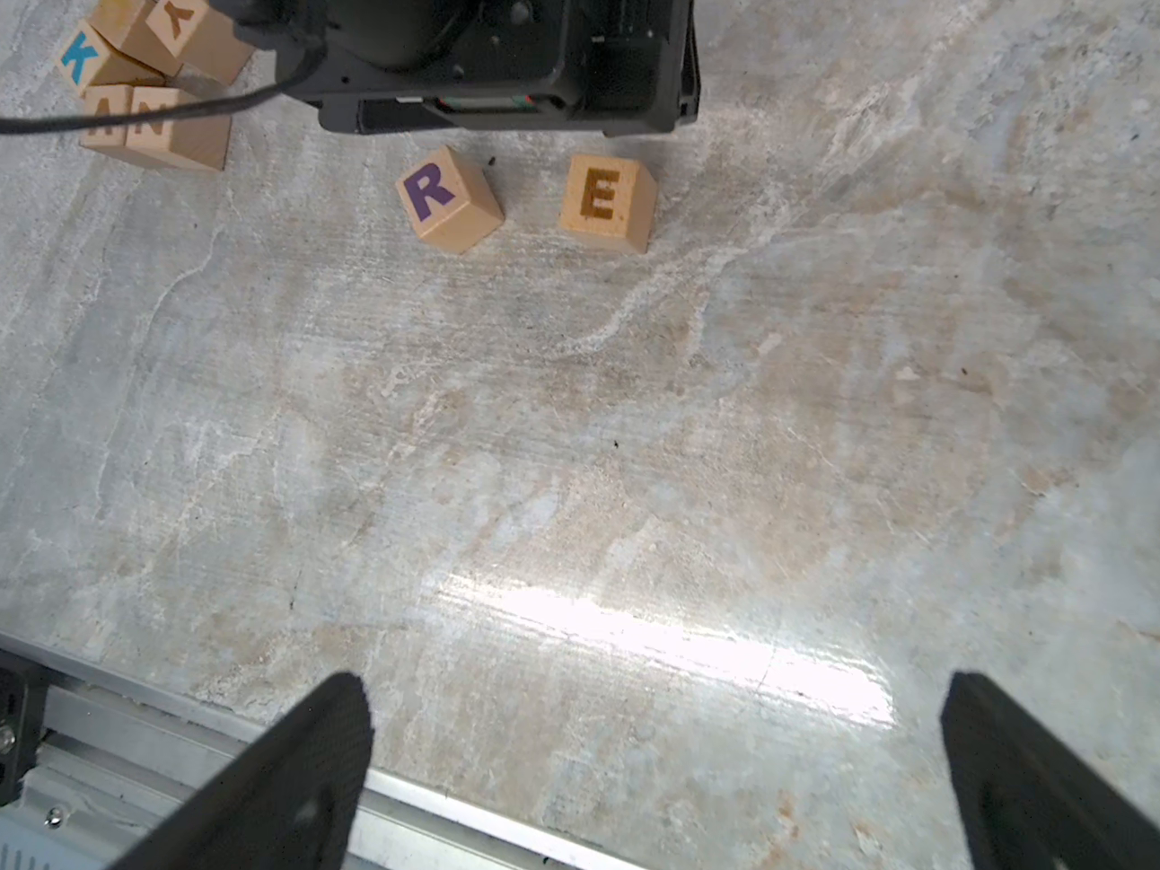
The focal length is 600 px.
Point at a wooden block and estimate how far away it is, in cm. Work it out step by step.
Position in the image: (450, 206)
Edges: (413, 228), (483, 177)
Size in the image = √((483 - 413)² + (228 - 177)²) = 87 px
Actual size ≈ 3.7 cm
Depth = focal length · actual size / size in the image = 600 · 3.7 / 87 = 25.5 cm
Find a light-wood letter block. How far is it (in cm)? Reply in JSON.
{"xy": [187, 21], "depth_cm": 30.0}
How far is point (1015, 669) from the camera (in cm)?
22.2
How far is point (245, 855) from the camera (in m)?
0.068
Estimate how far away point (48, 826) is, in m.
0.328
